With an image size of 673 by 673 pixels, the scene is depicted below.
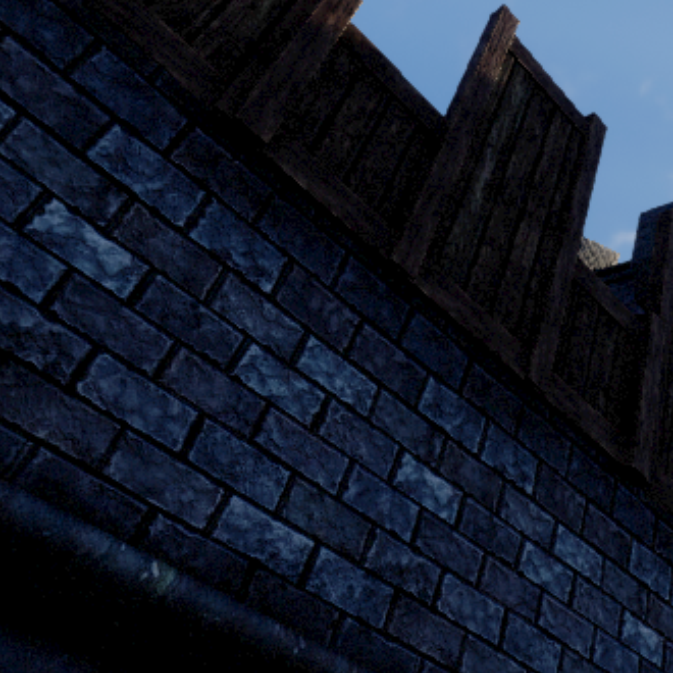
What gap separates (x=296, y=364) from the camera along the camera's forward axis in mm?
2908

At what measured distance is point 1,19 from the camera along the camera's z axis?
243 cm

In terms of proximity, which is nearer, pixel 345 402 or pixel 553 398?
pixel 345 402

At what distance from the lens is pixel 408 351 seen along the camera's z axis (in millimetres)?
3305

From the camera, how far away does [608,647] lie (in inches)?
148

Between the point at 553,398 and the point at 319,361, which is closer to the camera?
the point at 319,361

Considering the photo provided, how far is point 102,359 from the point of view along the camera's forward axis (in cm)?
244

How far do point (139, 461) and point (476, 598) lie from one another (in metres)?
1.79

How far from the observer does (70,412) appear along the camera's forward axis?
7.70 ft

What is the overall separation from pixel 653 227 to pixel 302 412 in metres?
9.60

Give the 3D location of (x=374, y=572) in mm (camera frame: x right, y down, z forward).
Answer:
(177, 1004, 2947)

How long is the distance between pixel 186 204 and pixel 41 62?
0.75 m

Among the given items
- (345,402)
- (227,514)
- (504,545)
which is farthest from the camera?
(504,545)

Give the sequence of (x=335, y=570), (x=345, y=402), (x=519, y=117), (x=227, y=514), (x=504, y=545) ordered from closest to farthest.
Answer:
(x=227, y=514) < (x=335, y=570) < (x=345, y=402) < (x=504, y=545) < (x=519, y=117)

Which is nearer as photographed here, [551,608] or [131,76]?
[131,76]

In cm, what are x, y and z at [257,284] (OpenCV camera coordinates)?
(-33, -24, 287)

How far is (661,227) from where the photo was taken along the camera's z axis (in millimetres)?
4766

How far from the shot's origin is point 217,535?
2.57 metres

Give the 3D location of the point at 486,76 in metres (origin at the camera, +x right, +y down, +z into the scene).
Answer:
(0.90, -1.55, 3.68)

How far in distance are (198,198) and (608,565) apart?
3133 millimetres

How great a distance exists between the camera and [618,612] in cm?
387

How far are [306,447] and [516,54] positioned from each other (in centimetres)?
285

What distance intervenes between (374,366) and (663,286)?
252 centimetres
